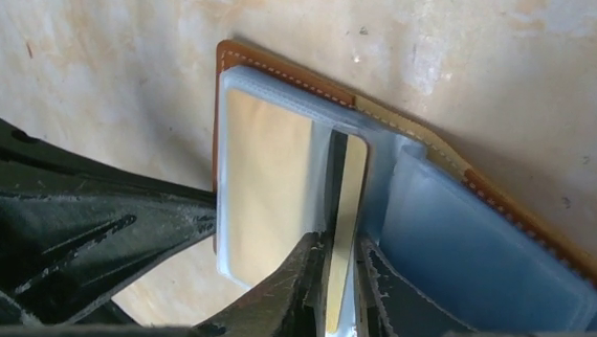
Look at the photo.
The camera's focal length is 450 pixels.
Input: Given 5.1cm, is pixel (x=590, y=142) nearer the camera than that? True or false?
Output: false
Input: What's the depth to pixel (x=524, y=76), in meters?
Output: 0.102m from the camera.
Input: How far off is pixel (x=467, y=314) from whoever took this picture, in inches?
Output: The camera is 4.5in from pixel (x=467, y=314).
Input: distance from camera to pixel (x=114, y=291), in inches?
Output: Depth: 7.5in.
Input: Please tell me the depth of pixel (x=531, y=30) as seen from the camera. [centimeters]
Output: 9.7cm from the camera.
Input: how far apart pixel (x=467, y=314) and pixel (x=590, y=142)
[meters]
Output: My estimate is 0.053m.
